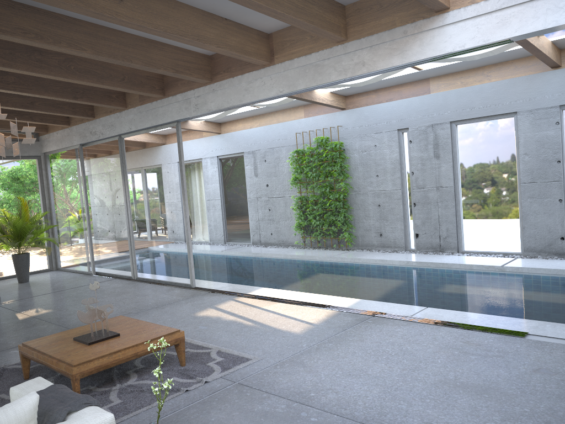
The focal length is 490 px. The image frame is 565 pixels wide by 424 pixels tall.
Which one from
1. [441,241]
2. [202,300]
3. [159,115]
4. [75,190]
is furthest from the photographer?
[75,190]

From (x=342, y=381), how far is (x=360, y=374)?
184mm

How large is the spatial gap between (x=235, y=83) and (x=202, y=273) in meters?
4.38

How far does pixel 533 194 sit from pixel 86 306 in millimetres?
7214

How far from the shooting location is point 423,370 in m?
4.00

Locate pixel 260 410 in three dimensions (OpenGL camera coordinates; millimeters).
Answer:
(-157, -1428, -3523)

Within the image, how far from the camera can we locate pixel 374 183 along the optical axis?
10.3 metres

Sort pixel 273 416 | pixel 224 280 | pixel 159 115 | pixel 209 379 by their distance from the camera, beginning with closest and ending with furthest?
pixel 273 416 → pixel 209 379 → pixel 159 115 → pixel 224 280

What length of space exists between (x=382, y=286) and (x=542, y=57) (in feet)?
13.8

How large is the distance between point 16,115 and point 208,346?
696cm

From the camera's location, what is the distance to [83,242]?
1045cm

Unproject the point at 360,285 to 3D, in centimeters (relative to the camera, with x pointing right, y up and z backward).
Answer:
(121, -113, -759)

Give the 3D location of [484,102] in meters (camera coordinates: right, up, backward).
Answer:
(3.58, 1.93, -8.68)

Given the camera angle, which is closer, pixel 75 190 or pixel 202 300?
pixel 202 300

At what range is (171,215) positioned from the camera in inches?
327

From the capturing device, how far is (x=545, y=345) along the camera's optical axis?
4.33 meters

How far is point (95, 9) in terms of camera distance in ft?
14.8

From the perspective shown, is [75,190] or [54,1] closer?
[54,1]

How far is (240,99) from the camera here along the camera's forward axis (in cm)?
671

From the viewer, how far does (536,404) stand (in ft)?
10.8

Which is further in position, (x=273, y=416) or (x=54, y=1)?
(x=54, y=1)

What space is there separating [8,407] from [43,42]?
13.9 ft

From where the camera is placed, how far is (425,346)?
4.54 m
